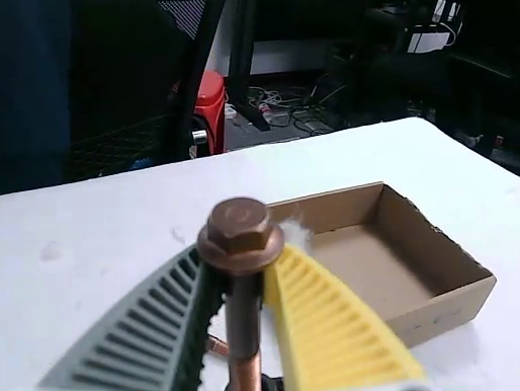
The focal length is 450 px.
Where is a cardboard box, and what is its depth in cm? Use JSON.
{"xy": [438, 302], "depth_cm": 33.6}
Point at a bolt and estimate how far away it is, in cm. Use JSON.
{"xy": [240, 236], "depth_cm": 10.8}
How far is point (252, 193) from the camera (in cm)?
50.7
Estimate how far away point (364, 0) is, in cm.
210.0
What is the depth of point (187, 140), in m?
0.81
